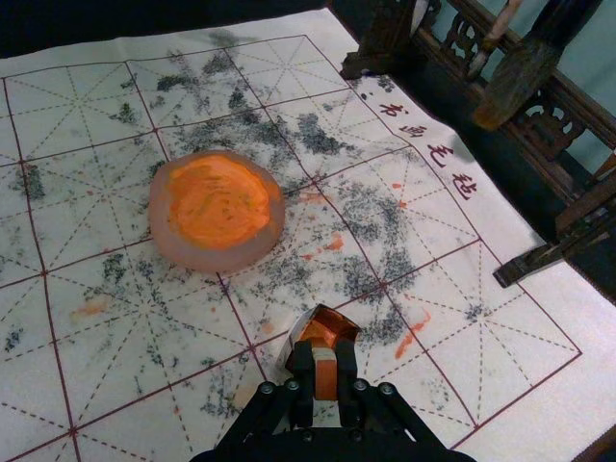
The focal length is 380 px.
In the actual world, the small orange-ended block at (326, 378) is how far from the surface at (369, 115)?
27.7 cm

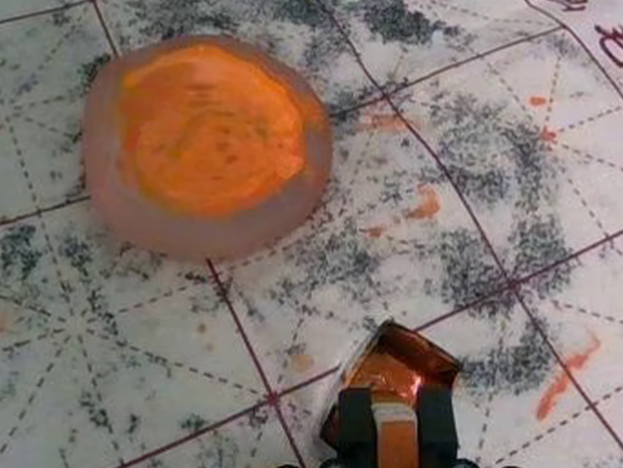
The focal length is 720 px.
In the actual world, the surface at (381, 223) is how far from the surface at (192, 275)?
7.3 cm

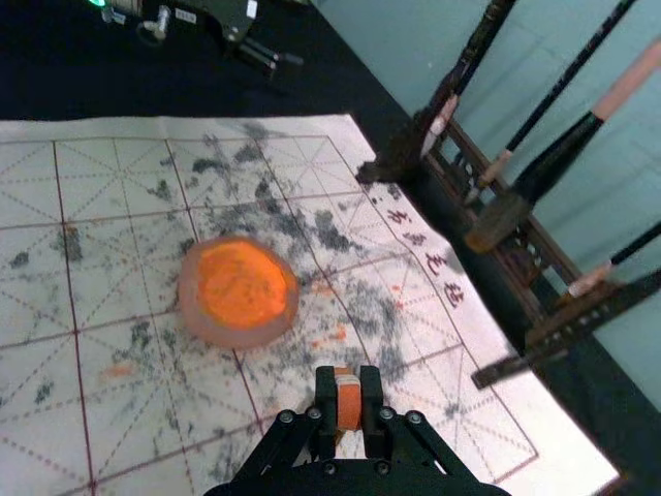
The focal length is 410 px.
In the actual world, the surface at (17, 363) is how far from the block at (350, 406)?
22.7 cm

